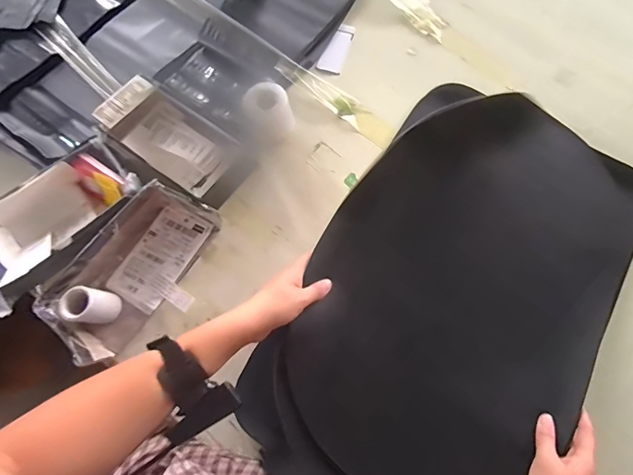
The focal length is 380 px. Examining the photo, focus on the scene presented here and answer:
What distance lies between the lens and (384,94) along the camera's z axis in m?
0.62

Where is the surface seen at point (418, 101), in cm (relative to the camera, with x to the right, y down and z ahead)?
(17.2, -22.7, 60.7)

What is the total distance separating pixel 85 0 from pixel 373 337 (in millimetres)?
763

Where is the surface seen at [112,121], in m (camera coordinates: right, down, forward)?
(-0.293, -0.173, 0.596)

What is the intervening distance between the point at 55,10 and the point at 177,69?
256 millimetres

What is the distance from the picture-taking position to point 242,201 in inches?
23.58

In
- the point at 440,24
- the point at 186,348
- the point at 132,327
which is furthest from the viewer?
the point at 440,24

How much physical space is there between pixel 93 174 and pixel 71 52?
0.827 ft

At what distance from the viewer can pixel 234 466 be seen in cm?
44.3

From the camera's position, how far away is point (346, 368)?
0.45m

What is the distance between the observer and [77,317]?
0.52m

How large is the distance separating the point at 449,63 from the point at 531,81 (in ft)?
0.48

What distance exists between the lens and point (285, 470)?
1.425 feet

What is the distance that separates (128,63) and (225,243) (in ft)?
1.19

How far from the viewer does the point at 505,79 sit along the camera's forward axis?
607 mm

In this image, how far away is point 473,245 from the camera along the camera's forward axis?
72.3 centimetres

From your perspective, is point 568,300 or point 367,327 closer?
point 367,327

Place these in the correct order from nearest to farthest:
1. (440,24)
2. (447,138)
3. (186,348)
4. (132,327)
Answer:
(186,348) → (447,138) → (132,327) → (440,24)

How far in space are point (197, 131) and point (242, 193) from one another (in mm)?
119

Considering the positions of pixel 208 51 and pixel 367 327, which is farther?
pixel 208 51

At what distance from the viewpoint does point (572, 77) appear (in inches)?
23.39

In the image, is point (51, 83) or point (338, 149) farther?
point (51, 83)

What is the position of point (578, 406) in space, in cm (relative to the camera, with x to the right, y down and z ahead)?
(31.3, 20.1, 44.0)
